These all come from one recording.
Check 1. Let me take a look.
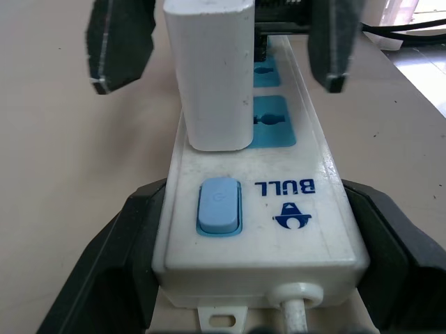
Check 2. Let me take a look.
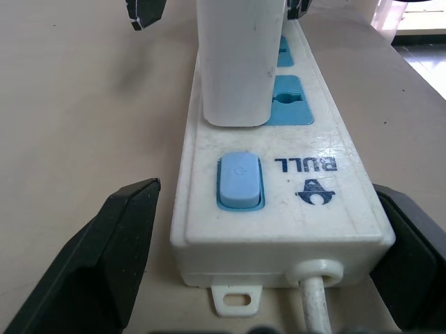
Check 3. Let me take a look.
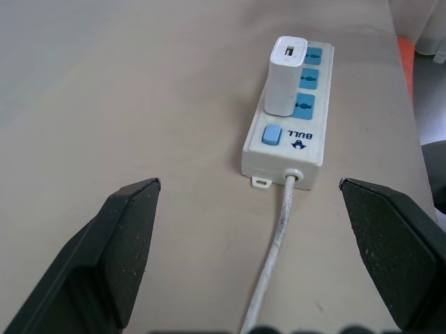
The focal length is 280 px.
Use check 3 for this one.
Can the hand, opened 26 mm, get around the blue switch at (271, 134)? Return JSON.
{"answer": true}
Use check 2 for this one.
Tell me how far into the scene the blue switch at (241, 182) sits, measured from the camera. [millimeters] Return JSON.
{"answer_mm": 77}
